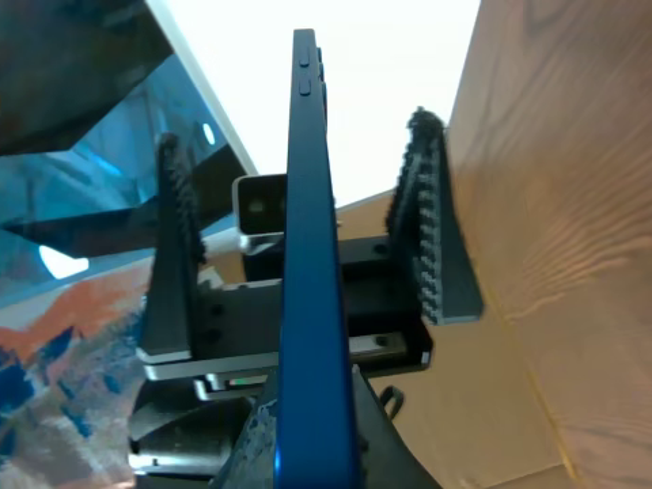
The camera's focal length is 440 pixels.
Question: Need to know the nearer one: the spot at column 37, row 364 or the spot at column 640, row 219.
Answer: the spot at column 640, row 219

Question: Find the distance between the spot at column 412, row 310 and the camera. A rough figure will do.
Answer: 197 millimeters

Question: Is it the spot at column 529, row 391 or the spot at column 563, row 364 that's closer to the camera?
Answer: the spot at column 563, row 364

